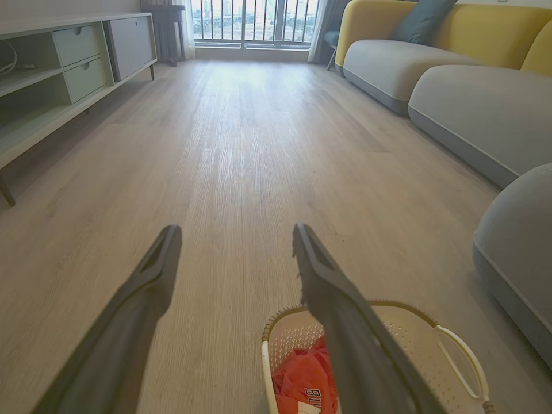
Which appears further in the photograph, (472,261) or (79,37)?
(79,37)

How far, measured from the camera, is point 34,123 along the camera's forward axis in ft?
3.19

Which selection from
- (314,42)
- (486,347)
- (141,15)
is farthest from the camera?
(314,42)

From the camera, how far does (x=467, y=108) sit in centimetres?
128.9

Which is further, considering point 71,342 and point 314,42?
point 314,42

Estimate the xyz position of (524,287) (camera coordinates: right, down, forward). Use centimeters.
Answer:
(50.0, 16.2, 60.9)

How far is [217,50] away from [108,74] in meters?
2.20

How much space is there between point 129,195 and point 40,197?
321 mm

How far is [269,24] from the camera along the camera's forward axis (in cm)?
343.4

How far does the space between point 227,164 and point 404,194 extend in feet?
2.33

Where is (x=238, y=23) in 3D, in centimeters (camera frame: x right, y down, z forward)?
(-46.5, -226.1, 334.8)

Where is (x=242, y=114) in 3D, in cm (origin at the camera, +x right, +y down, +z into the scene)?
(-21.6, -58.4, 175.0)

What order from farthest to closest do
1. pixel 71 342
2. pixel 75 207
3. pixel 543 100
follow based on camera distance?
pixel 543 100 > pixel 75 207 > pixel 71 342

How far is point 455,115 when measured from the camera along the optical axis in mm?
1363

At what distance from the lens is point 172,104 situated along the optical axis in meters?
1.82

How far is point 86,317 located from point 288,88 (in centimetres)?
221.8

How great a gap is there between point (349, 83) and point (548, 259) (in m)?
2.34

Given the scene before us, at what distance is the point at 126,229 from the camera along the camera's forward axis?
82.5 cm

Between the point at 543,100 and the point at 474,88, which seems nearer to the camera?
the point at 543,100

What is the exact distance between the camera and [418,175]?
4.105ft

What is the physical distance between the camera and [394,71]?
1.84 metres

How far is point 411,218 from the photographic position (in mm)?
991

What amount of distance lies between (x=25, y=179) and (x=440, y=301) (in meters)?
1.45
